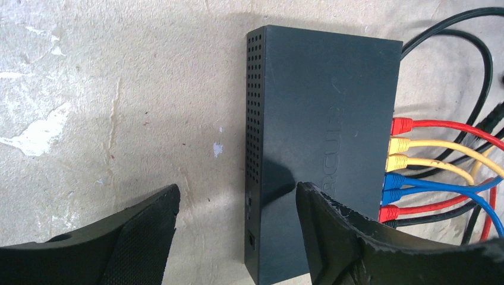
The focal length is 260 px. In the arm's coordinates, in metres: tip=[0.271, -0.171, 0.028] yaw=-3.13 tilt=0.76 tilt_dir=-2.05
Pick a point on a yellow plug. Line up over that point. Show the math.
Yellow plug: at (397, 142)
Spot straight below the gripper: (231, 177)
Error right in the picture ≈ 0.133 m
Error up in the picture ≈ 0.016 m
Picture right, in the arm's axes = (cos(yaw), sin(yaw)) = (cos(-3.13), sin(-3.13)) = (-1.000, -0.012)
Picture up, in the arm's axes = (-sin(yaw), cos(yaw)) = (0.012, -1.000)
Move = error right × picture right + error up × picture up = 0.133 × (-1.000, -0.012) + 0.016 × (0.012, -1.000) = (-0.133, -0.018) m
Target = tip + move = (0.271, -0.171) + (-0.133, -0.018) = (0.138, -0.189) m
Length of the move = √((-0.133)² + (-0.018)²) = 0.134 m
Lined up already (within 0.02 m)? 0.134 ≥ 0.02, so no
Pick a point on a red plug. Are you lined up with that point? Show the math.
Red plug: at (401, 123)
Spot straight below the gripper: (231, 177)
Error right in the picture ≈ 0.134 m
Error up in the picture ≈ 0.032 m
Picture right, in the arm's axes = (cos(yaw), sin(yaw)) = (cos(-3.13), sin(-3.13)) = (-1.000, -0.012)
Picture up, in the arm's axes = (-sin(yaw), cos(yaw)) = (0.012, -1.000)
Move = error right × picture right + error up × picture up = 0.134 × (-1.000, -0.012) + 0.032 × (0.012, -1.000) = (-0.134, -0.034) m
Target = tip + move = (0.271, -0.171) + (-0.134, -0.034) = (0.137, -0.205) m
Length of the move = √((-0.134)² + (-0.034)²) = 0.138 m
Lined up (within 0.02 m)? 0.138 ≥ 0.02, so no
